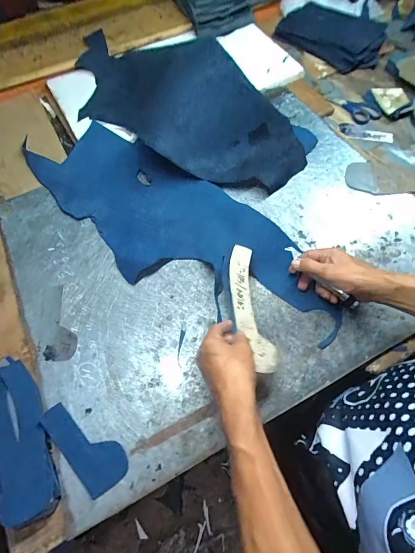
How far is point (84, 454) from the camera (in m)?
0.462
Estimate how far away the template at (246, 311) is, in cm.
50.3
